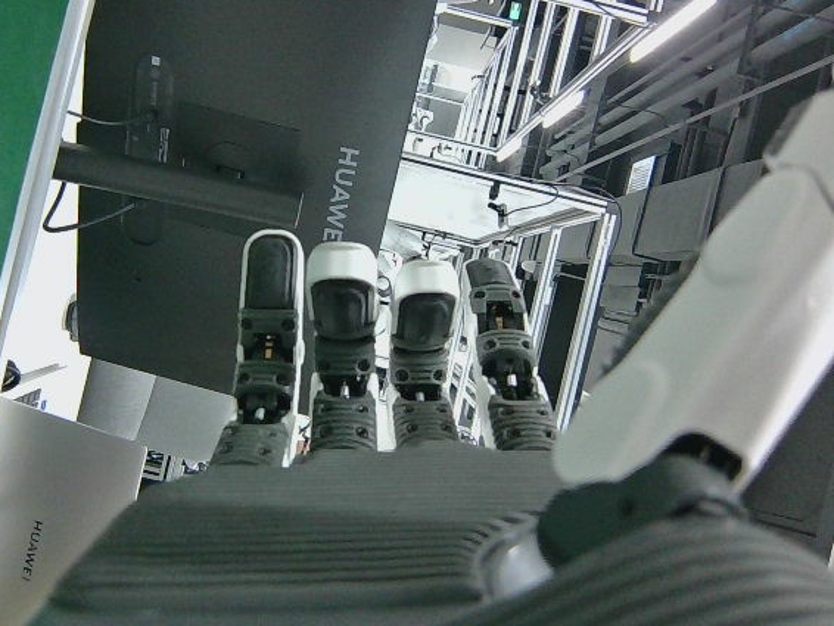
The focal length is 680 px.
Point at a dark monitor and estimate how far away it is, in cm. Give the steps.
Location: (255, 47)
Edge pixels: (84, 96), (396, 169)
Span in pixels = √((396 − 84)² + (169 − 96)²) = 320 px
Real span ≈ 31.2 cm
Distance from the camera = focal length × real span / span in pixels = 680 × 31.2 / 320 = 66.3 cm
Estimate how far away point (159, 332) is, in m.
0.77
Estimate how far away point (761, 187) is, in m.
0.08
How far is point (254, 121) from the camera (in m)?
0.65
